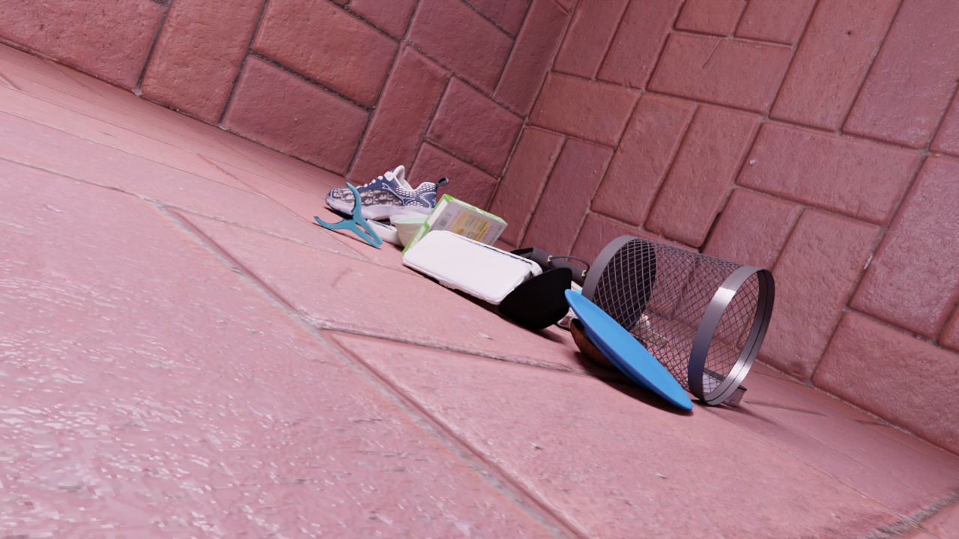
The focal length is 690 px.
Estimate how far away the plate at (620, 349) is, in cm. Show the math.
Opposite edges: (564, 291), (686, 410)
True size ≈ 22.8 cm
Apparent size = √((686 - 564)² + (410 - 291)²) = 170 px
Depth = focal length × true size / apparent size = 690 × 22.8 / 170 = 92.5 cm
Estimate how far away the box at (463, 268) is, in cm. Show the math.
Opposite edges: (402, 257), (541, 272)
True size ≈ 22.6 cm
Apparent size = √((541 - 402)² + (272 - 257)²) = 140 px
Depth = focal length × true size / apparent size = 690 × 22.6 / 140 = 111.4 cm
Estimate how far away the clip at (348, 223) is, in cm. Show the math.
Opposite edges: (346, 182), (378, 247)
True size ≈ 12.2 cm
Apparent size = √((378 - 346)² + (247 - 182)²) = 72 px
Depth = focal length × true size / apparent size = 690 × 12.2 / 72 = 116.9 cm
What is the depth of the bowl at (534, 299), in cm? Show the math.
Opposite edges: (497, 310), (572, 274)
True size ≈ 12.1 cm
Apparent size = √((572 - 497)² + (310 - 274)²) = 83 px
Depth = focal length × true size / apparent size = 690 × 12.1 / 83 = 100.6 cm
